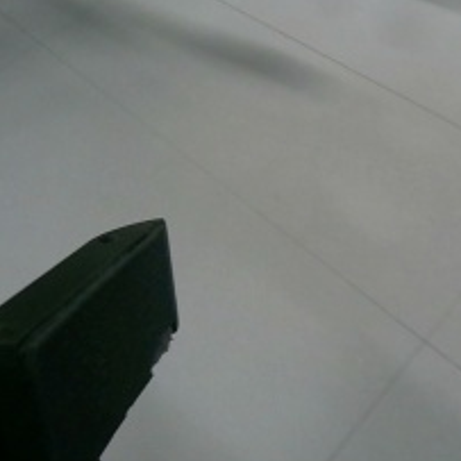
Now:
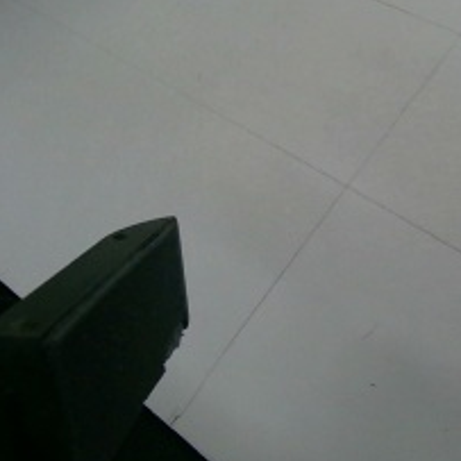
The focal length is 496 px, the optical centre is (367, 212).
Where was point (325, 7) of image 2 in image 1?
[411, 132]
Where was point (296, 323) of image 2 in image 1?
out of view
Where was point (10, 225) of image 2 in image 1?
hidden
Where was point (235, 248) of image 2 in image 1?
[300, 397]
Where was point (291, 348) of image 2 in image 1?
out of view
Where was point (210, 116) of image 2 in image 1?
[284, 240]
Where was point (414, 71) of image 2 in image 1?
out of view
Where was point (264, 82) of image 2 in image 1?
[343, 209]
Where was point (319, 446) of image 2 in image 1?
out of view
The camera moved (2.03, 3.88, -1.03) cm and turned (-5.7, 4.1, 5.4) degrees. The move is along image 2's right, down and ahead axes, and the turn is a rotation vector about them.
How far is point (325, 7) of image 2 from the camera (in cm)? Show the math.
Match in image 1: (411, 132)
Lens distortion: small
Without the rotation = (411, 132) rotated by (5.7, -4.1, -5.4) degrees = (366, 79)
Shift in y = 79 − 7 = 72 px
Pixels from centre = 79 − 212 = -133 px
Depth = (focal length × move down − pixels from centre × move ahead) ÷ shift = (496 × 3.88 − (-133) × (-1.03)) ÷ 72 = (1924.48 − 136.99) ÷ 72 = 1787.49 ÷ 72 = 24.8 cm
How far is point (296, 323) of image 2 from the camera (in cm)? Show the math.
Match in image 1: out of view, so can't triangulate
Depth by eye ≈ 18.3 cm
